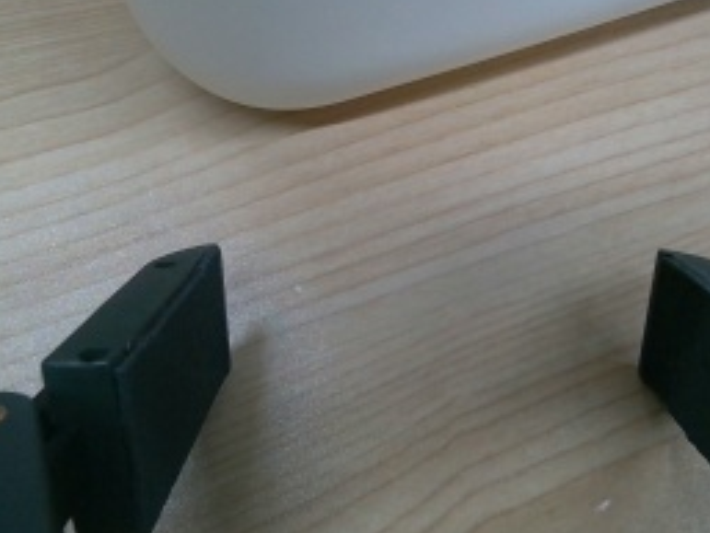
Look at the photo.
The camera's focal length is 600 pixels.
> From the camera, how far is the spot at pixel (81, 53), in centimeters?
I'd estimate 14.2 cm.
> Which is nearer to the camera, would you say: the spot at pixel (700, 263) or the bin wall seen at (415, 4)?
Should be the spot at pixel (700, 263).
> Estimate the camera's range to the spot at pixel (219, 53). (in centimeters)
About 11.1 cm from the camera.
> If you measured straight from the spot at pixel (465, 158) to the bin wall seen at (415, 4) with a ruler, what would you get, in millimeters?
It comes to 34 mm.
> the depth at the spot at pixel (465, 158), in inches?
Roughly 5.0 in from the viewpoint.
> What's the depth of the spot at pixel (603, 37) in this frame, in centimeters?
14.2 cm or so.
